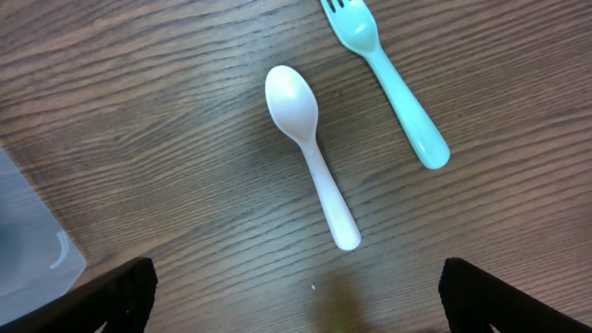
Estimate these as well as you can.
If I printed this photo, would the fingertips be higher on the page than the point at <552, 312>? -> yes
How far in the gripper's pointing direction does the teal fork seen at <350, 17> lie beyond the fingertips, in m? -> approx. 0.14 m
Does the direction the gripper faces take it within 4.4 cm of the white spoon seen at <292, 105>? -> yes
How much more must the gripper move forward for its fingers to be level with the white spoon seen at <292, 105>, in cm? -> approx. 13 cm
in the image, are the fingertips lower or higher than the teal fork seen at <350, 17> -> lower
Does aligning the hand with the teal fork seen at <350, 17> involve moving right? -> yes
